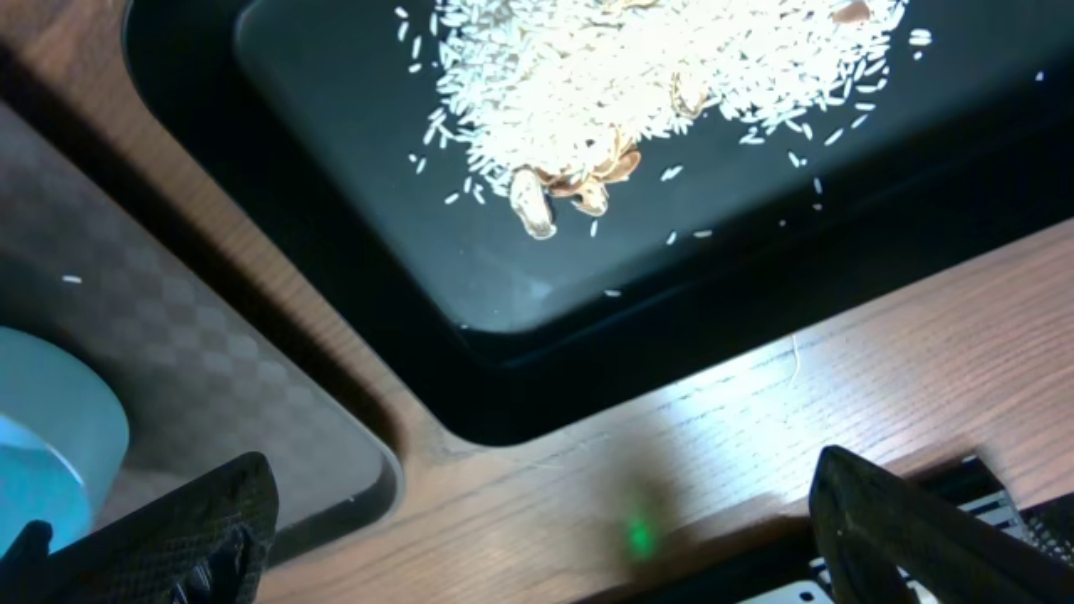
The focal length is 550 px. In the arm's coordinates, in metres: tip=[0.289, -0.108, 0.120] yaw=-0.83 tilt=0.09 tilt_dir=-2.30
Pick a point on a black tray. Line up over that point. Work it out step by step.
Black tray: pixel (334, 202)
Spot straight below the gripper: (531, 223)
Error right in the picture ≈ -0.073 m
Error up in the picture ≈ 0.008 m
Picture right, in the arm's axes = (cos(yaw), sin(yaw)) = (cos(-0.83), sin(-0.83)) = (0.675, -0.738)
Picture up, in the arm's axes = (-sin(yaw), cos(yaw)) = (0.738, 0.675)
Move = error right × picture right + error up × picture up = -0.073 × (0.675, -0.738) + 0.008 × (0.738, 0.675) = (-0.043, 0.059) m
New position = tip + move = (0.289, -0.108) + (-0.043, 0.059) = (0.246, -0.049) m
Length of the move = √((-0.043)² + 0.059²) = 0.073 m
Already lined up (within 0.02 m)? 0.073 ≥ 0.02, so no
